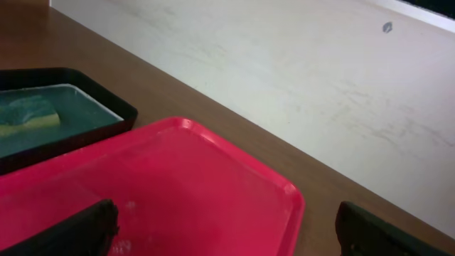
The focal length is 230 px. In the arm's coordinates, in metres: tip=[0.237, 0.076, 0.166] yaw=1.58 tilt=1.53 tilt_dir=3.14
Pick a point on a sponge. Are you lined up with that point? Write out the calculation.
Sponge: pixel (28, 113)
Where the gripper would land if it went straight down: below the image
Gap right in the image ≈ -0.237 m
Gap up in the image ≈ 0.218 m
Image right, in the arm's axes = (cos(yaw), sin(yaw)) = (cos(1.58), sin(1.58)) = (-0.009, 1.000)
Image up, in the arm's axes = (-sin(yaw), cos(yaw)) = (-1.000, -0.009)
Move = gap right * image right + gap up * image up = -0.237 * (-0.009, 1.000) + 0.218 * (-1.000, -0.009) = (-0.216, -0.239) m
Goal = tip + move = (0.237, 0.076) + (-0.216, -0.239) = (0.021, -0.163) m
Distance to move = sqrt((-0.216)^2 + (-0.239)^2) = 0.322 m
Lined up (within 0.02 m)? 0.322 >= 0.02, so no
